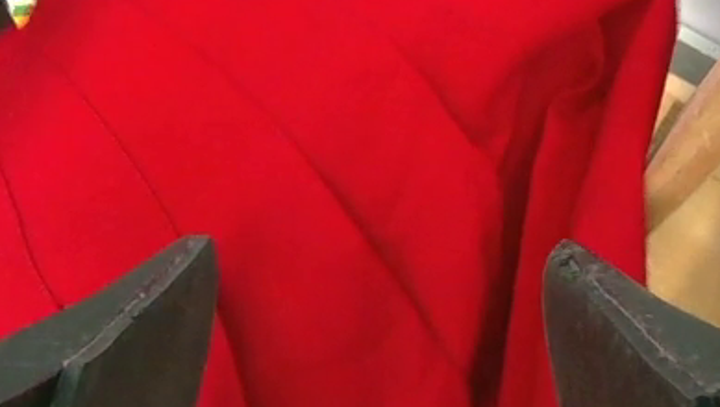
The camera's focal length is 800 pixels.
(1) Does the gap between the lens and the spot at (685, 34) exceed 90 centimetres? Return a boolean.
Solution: False
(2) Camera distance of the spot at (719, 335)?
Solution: 9.7 centimetres
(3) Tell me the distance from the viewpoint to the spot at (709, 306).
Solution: 43.6 centimetres
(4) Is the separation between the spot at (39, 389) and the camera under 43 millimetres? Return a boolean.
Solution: False
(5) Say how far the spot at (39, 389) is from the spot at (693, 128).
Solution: 19.9 centimetres
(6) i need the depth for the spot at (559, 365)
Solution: 13.6 centimetres
